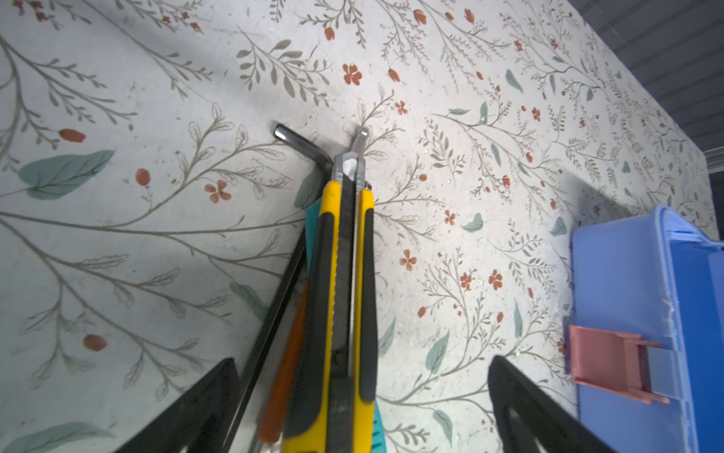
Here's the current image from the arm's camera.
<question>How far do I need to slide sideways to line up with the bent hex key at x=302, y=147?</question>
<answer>1.4 inches left to line up with the bent hex key at x=302, y=147.</answer>
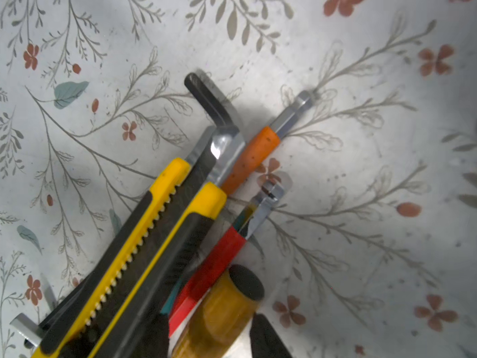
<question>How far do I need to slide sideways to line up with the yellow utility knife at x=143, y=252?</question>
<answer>1.1 inches left to line up with the yellow utility knife at x=143, y=252.</answer>
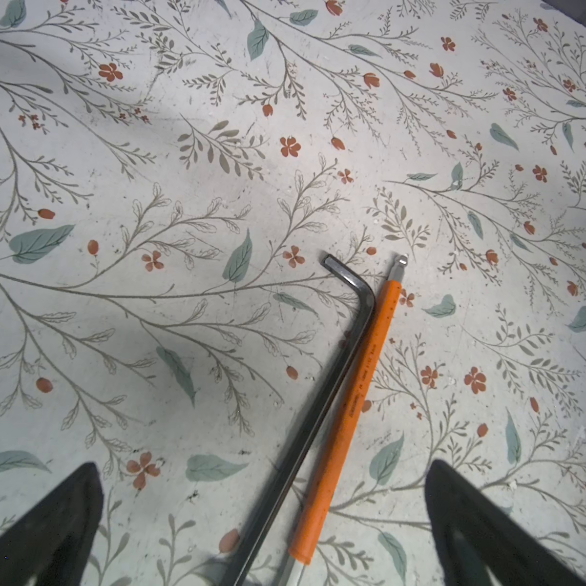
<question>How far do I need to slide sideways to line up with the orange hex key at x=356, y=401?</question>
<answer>2.2 inches right to line up with the orange hex key at x=356, y=401.</answer>
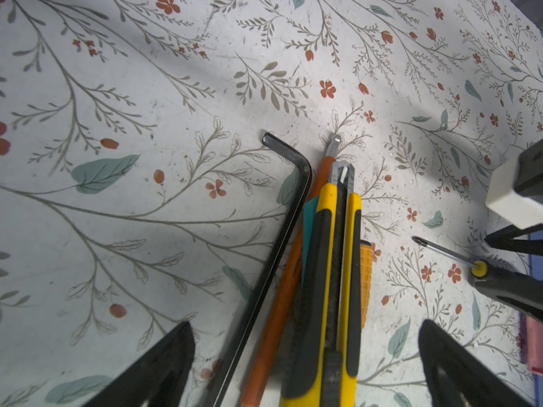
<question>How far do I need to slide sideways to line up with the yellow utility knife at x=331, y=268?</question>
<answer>0.7 inches right to line up with the yellow utility knife at x=331, y=268.</answer>
